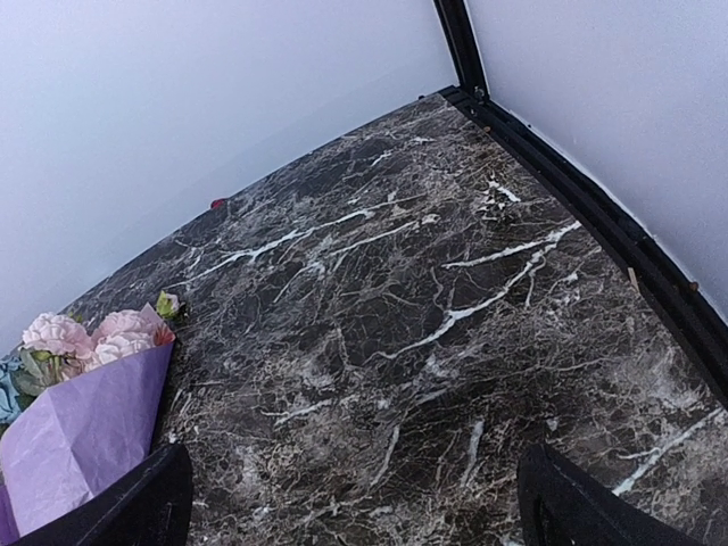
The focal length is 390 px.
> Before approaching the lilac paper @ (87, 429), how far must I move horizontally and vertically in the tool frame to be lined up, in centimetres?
21.7 cm left; 13.3 cm down
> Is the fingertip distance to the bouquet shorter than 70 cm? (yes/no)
yes
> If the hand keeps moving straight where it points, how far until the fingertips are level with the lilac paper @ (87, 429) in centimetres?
10.6 cm
